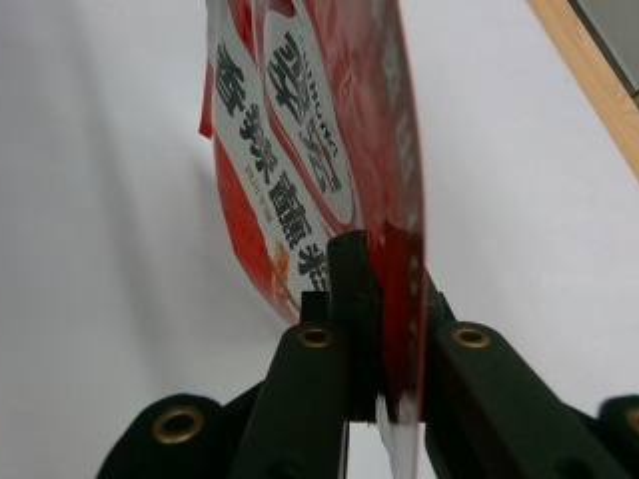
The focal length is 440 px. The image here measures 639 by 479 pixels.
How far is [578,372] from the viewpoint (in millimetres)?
292

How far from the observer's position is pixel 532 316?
0.300m

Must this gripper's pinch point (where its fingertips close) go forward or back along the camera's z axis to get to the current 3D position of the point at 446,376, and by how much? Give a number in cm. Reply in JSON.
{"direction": "back", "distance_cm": 4.6}

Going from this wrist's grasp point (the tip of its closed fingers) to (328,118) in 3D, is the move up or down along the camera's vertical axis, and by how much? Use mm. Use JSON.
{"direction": "up", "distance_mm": 33}

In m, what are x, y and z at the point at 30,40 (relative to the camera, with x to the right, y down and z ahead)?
(-0.194, -0.134, 0.293)

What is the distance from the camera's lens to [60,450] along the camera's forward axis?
8.45 inches

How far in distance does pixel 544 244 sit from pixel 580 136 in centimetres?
12.2

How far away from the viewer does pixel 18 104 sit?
0.275 meters

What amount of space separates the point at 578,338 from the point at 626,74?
1370 mm

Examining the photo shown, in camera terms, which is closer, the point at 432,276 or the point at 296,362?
the point at 296,362

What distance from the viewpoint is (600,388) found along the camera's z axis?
0.291 m

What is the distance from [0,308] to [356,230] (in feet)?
0.740

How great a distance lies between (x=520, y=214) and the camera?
13.00 inches

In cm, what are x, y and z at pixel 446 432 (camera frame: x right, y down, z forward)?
(2.0, 3.1, 6.9)

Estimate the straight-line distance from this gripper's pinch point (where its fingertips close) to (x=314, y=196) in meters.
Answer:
0.026

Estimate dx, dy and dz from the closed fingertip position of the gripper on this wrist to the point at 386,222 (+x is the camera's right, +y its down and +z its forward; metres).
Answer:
(0.001, -0.010, -0.030)

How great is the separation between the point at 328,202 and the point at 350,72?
3.8cm

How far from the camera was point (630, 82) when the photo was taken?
129.1cm

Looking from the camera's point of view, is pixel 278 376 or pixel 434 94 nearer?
pixel 278 376

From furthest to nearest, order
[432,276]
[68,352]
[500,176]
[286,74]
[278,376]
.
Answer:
[500,176], [432,276], [68,352], [286,74], [278,376]

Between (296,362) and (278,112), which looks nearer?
(296,362)

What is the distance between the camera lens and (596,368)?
296 millimetres

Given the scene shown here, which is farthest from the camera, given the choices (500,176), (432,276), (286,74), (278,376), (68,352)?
(500,176)

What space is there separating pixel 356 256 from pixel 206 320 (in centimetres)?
18.0

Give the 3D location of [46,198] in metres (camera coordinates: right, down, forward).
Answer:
(-0.160, -0.024, 0.257)

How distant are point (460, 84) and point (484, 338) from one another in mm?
344

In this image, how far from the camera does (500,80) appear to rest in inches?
14.90
